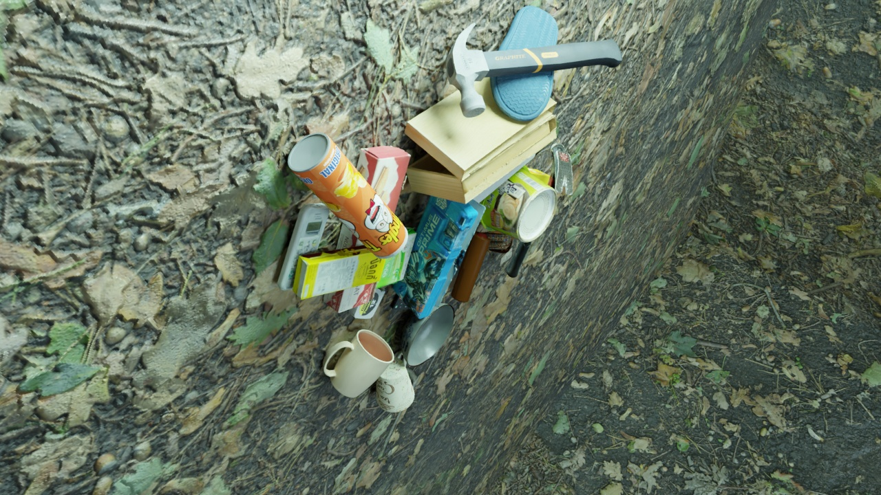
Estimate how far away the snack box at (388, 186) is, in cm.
98.0
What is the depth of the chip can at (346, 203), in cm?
85.7
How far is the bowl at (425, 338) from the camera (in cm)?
131.2
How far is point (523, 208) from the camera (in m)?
1.178
